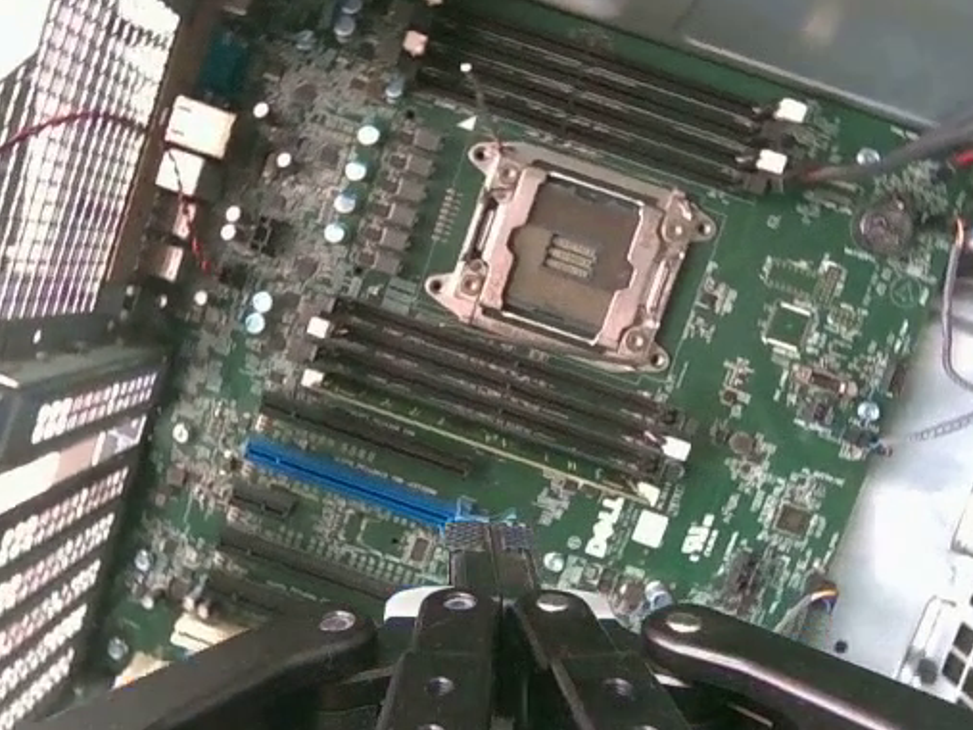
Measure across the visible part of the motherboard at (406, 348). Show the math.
Actual size ≈ 30.8 cm
Edge pixels: (149, 274), (860, 481)
Apparent size = √((860 − 149)² + (481 − 274)²) = 741 px
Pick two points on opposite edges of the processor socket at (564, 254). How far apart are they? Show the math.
Actual size ≈ 8.4 cm
Edge pixels: (471, 226), (670, 287)
Apparent size = √((670 − 471)² + (287 − 226)²) = 208 px
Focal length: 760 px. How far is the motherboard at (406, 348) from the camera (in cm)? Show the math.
Depth = focal length × actual size ÷ apparent size = 760 × 30.8 ÷ 741 = 31.6 cm
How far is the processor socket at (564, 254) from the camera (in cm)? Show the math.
Depth = focal length × actual size ÷ apparent size = 760 × 8.4 ÷ 208 = 30.7 cm
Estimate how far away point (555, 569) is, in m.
0.318
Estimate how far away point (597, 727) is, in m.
0.076
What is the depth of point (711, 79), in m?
0.306
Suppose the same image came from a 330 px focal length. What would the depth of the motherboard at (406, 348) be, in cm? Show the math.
Depth = focal length × actual size ÷ apparent size = 330 × 30.8 ÷ 741 = 13.7 cm
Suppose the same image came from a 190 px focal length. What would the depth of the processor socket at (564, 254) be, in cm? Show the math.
Depth = focal length × actual size ÷ apparent size = 190 × 8.4 ÷ 208 = 7.7 cm
